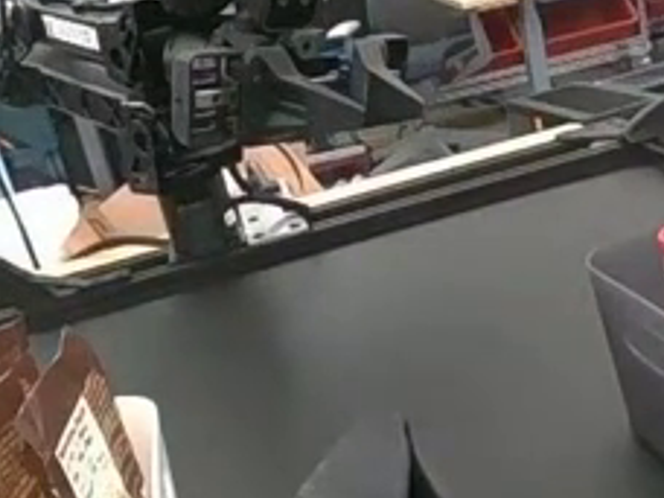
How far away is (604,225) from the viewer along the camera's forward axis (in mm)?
671

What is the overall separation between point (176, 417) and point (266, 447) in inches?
3.19

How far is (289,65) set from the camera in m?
0.567

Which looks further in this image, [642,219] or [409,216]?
[409,216]

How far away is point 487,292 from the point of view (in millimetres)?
609

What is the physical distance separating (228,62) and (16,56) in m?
0.367

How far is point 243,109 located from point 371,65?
0.089m

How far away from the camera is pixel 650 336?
0.359m

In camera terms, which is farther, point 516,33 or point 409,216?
point 516,33

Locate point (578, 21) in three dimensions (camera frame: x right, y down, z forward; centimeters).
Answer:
(105.5, -97.2, 409.5)

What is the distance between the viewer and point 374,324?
60.1cm

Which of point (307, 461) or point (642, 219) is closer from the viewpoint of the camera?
point (307, 461)

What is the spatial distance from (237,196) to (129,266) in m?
0.108

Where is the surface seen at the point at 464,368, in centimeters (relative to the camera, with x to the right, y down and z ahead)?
(7.3, 6.6, 51.8)

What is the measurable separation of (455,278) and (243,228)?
0.217 metres

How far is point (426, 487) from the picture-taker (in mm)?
88

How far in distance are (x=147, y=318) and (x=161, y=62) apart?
191mm

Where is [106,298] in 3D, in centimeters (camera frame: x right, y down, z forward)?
(-18.0, 4.0, 74.8)

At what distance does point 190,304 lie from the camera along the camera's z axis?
72.0 cm

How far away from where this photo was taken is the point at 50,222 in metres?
2.581

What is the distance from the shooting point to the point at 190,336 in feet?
2.167

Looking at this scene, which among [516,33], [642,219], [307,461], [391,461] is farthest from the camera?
[516,33]

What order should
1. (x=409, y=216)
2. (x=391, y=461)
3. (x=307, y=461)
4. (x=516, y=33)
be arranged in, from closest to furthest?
(x=391, y=461)
(x=307, y=461)
(x=409, y=216)
(x=516, y=33)
